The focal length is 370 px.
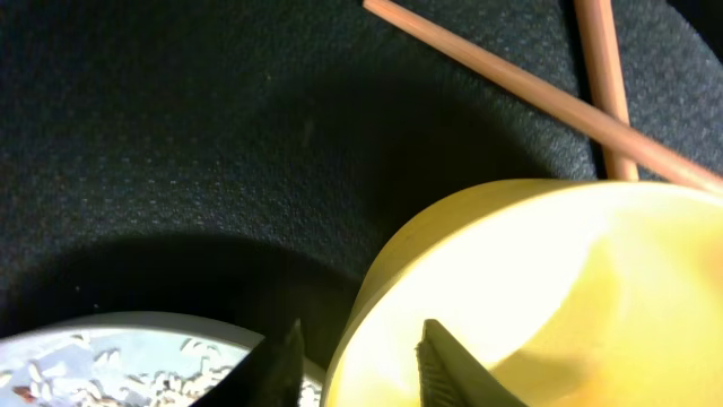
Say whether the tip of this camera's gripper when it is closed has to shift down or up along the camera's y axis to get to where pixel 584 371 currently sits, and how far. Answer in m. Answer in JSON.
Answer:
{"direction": "down", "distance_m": 0.027}

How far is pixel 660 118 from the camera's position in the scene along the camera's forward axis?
114 millimetres

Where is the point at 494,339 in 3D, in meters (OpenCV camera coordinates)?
(0.050, 0.050, 0.134)

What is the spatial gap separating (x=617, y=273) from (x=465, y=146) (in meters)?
0.069

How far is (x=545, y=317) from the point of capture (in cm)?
13.2

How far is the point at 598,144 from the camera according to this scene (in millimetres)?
117

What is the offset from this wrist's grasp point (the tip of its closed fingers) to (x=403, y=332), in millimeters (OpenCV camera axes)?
(16, 10, 31)

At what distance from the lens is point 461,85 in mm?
108

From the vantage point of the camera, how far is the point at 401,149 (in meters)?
0.113

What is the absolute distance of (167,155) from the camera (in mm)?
109

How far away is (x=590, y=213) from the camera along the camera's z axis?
0.379 feet

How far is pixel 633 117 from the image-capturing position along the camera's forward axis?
0.374 feet

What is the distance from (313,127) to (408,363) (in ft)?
0.288

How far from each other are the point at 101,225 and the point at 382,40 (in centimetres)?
10.3

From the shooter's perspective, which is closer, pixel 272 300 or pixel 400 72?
pixel 400 72

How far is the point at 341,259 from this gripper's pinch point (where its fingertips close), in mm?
34

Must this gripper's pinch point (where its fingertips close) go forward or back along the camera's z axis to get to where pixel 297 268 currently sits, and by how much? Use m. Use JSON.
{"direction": "forward", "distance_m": 0.029}

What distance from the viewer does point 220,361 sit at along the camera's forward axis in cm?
12.7

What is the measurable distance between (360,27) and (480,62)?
0.036 metres

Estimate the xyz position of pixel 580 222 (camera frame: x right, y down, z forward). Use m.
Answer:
(0.072, 0.006, 0.118)

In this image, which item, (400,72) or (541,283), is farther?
(541,283)

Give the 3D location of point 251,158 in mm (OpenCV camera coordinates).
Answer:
(-32, -13, 111)

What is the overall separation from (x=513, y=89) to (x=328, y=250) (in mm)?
76

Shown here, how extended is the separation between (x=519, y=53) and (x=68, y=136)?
0.133m
